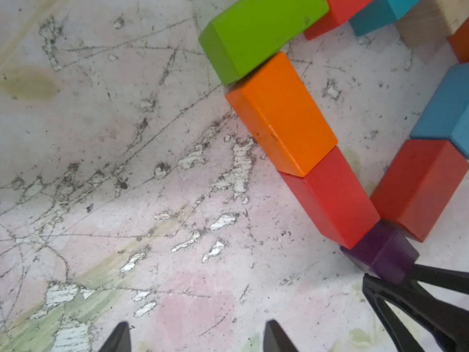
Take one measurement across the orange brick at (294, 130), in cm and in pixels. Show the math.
Real span ~ 6.0 cm
Edges: (254, 73), (317, 163)
Span in pixels = sqrt((317 - 254)**2 + (163 - 73)**2) = 110 px
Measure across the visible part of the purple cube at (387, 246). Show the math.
Real span ~ 3.3 cm
Edges: (364, 271), (401, 233)
Span in pixels = sqrt((401 - 364)**2 + (271 - 233)**2) = 53 px
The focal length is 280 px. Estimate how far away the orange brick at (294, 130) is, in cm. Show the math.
Distance = focal length * real span / span in pixels = 280 * 6.0 / 110 = 15.3 cm
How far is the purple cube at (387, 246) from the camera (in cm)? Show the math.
Distance = focal length * real span / span in pixels = 280 * 3.3 / 53 = 17.4 cm
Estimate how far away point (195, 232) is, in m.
0.18
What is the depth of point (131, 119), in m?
0.16
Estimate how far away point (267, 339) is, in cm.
9.2
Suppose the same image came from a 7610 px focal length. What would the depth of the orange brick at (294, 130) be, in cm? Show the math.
Distance = focal length * real span / span in pixels = 7610 * 6.0 / 110 = 415.1 cm
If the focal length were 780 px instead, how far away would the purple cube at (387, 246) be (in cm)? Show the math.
Distance = focal length * real span / span in pixels = 780 * 3.3 / 53 = 48.6 cm
